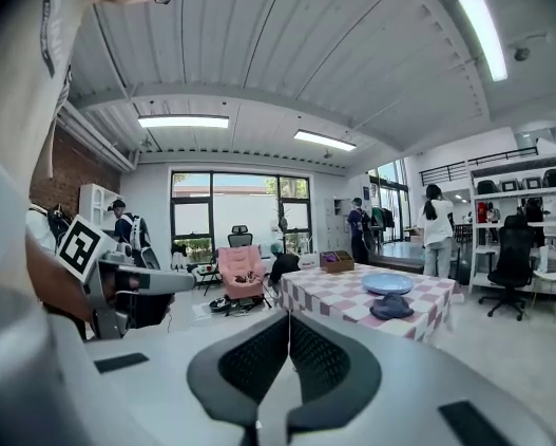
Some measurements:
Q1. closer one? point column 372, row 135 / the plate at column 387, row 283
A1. plate at column 387, row 283

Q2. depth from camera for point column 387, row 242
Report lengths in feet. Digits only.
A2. 17.5

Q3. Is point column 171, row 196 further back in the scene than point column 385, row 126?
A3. yes

